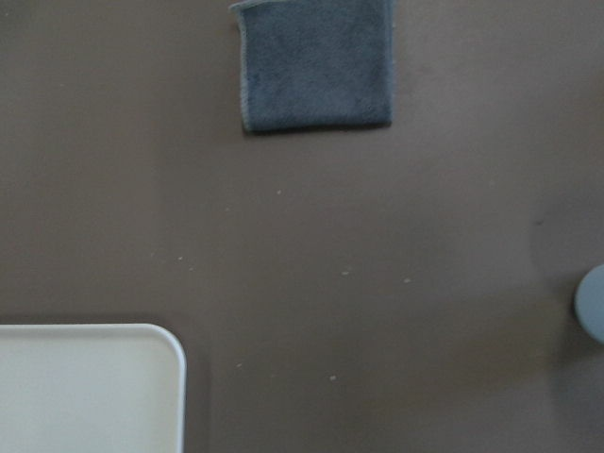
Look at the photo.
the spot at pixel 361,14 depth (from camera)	36.0 cm
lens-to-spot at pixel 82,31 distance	40.9 cm
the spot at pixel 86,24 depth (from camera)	41.0 cm
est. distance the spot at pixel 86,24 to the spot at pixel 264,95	19.8 cm
